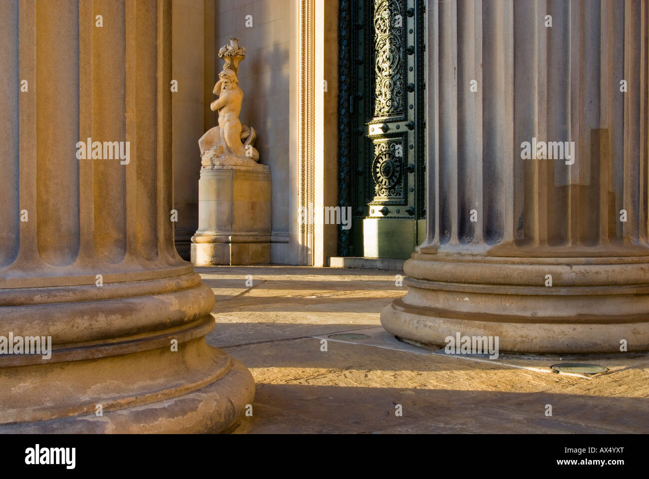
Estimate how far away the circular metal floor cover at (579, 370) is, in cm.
446.9
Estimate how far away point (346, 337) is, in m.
5.754
